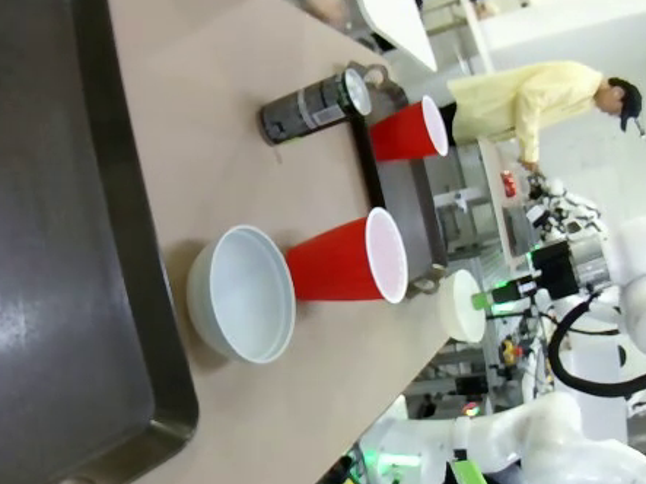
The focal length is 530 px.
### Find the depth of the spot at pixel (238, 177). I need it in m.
roughly 0.508 m

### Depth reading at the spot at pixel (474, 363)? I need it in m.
roughly 2.555 m

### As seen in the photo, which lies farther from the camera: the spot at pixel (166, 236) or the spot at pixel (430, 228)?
the spot at pixel (430, 228)

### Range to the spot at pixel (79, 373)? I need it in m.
roughly 0.314 m

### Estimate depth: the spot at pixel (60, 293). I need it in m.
roughly 0.313 m

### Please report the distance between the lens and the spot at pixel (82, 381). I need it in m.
roughly 0.315 m

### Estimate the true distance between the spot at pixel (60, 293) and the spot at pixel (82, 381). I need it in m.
roughly 0.060 m

